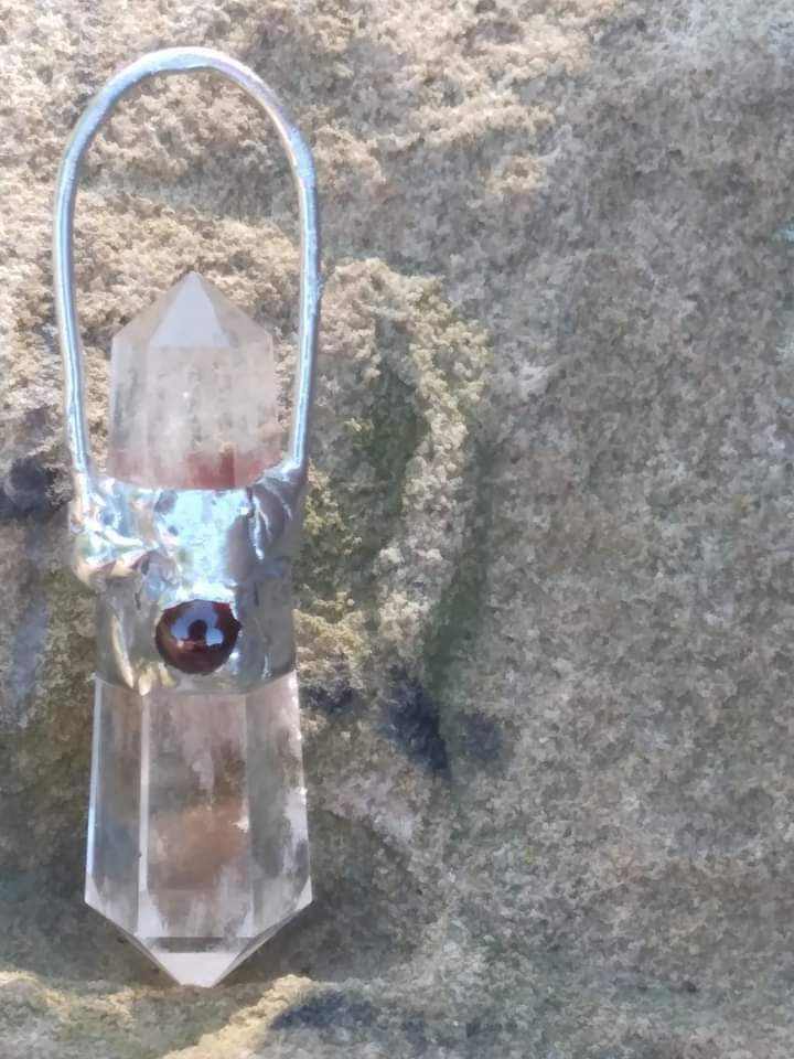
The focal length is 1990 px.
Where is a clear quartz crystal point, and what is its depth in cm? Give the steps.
Position in the image: (196, 748)
Opposite edges: (191, 274), (202, 985)
Size in the image = sqrt((202 - 191)^2 + (985 - 274)^2) = 711 px
Actual size ≈ 5.6 cm
Distance from the camera = focal length * actual size / size in the image = 1990 * 5.6 / 711 = 15.7 cm
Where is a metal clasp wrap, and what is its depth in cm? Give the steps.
Position in the image: (190, 520)
Opposite edges: (181, 47), (190, 687)
Size in the image = sqrt((190 - 181)^2 + (687 - 47)^2) = 640 px
Actual size ≈ 4.9 cm
Distance from the camera = focal length * actual size / size in the image = 1990 * 4.9 / 640 = 15.2 cm
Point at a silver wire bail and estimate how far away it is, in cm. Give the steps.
Position in the image: (66, 249)
Opposite edges: (86, 504), (192, 47)
Size in the image = sqrt((192 - 86)^2 + (504 - 47)^2) = 469 px
Actual size ≈ 3.7 cm
Distance from the camera = focal length * actual size / size in the image = 1990 * 3.7 / 469 = 15.7 cm
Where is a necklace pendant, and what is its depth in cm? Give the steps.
Position in the image: (194, 598)
Opposite edges: (181, 49), (201, 982)
Size in the image = sqrt((201 - 181)^2 + (982 - 49)^2) = 933 px
Actual size ≈ 7.3 cm
Distance from the camera = focal length * actual size / size in the image = 1990 * 7.3 / 933 = 15.6 cm
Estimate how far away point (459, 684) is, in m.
0.167
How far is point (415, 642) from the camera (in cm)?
16.7
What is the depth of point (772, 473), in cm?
16.5
